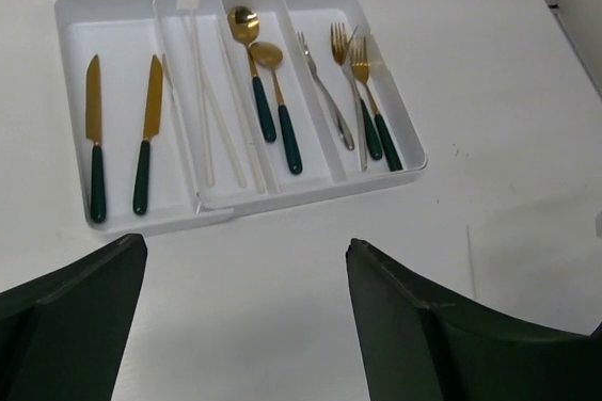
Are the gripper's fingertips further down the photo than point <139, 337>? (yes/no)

No

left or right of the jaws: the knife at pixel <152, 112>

Left

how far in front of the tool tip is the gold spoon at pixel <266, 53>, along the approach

Approximately 37.5 centimetres

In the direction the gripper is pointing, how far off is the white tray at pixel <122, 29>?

Approximately 37.8 centimetres

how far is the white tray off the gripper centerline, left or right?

Left by 15.8 centimetres

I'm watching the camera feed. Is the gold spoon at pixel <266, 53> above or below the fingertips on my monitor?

Above

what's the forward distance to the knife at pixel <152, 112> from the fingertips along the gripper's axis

Approximately 27.8 centimetres

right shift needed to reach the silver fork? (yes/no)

Yes

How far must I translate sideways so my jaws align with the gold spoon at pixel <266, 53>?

Right by 1.0 centimetres

